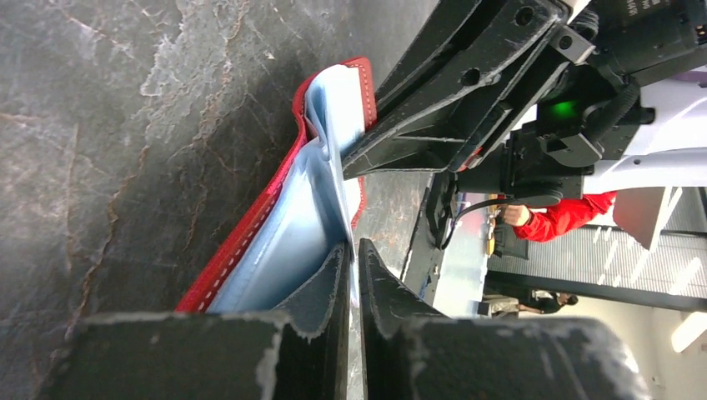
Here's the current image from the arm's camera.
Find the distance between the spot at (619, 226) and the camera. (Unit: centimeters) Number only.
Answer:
105.7
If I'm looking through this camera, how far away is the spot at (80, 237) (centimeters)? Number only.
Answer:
9.0
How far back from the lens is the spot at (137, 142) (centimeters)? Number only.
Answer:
10.2
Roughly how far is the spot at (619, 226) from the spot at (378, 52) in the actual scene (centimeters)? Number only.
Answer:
112.3
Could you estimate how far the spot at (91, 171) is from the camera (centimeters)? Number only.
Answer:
9.2
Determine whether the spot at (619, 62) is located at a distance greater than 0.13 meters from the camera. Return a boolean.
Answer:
true
